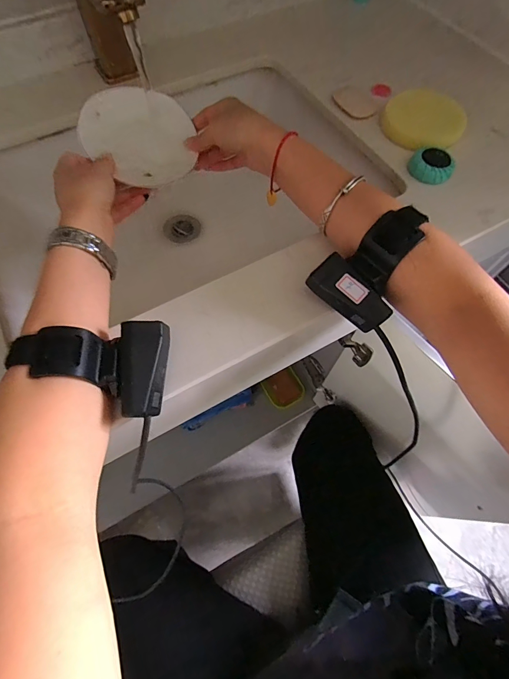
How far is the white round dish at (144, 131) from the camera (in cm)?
38.6
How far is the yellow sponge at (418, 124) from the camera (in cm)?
40.2
